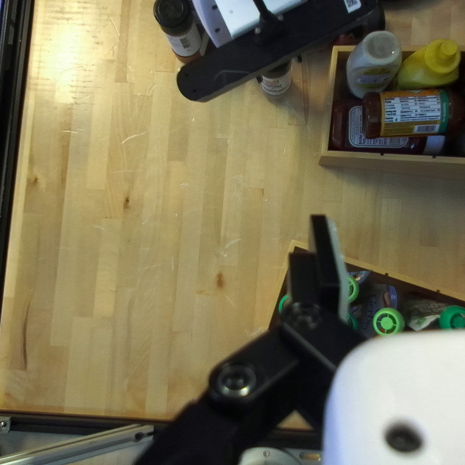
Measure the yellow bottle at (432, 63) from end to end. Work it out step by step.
Real size ≈ 6.8 cm
Opposite edges: (400, 67), (459, 60)
Size in the image = √((459 − 400)² + (67 − 60)²) = 59 px
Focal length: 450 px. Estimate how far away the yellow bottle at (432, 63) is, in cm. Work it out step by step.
Distance from the camera = focal length × real size ÷ size in the image = 450 × 6.8 ÷ 59 = 51.9 cm
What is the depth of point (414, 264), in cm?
63.5
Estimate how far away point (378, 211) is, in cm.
64.0
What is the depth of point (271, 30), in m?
0.377
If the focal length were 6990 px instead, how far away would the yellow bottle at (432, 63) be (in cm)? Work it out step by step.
Distance from the camera = focal length × real size ÷ size in the image = 6990 × 6.8 ÷ 59 = 805.6 cm
